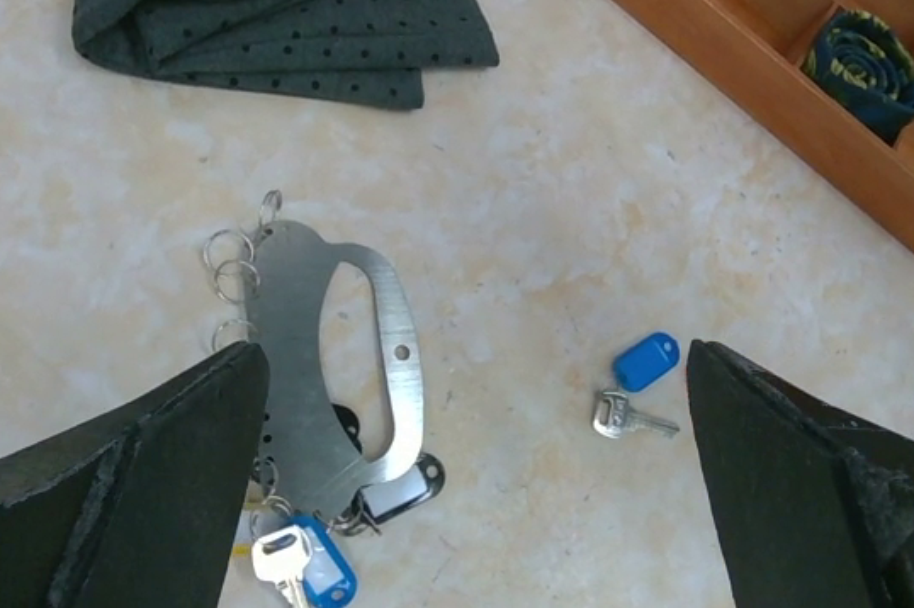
Locate a dark tag and estimate the distance from the camera (mm). Don't guess: give "n/a" if it isn't shown. (400, 493), 352 millimeters
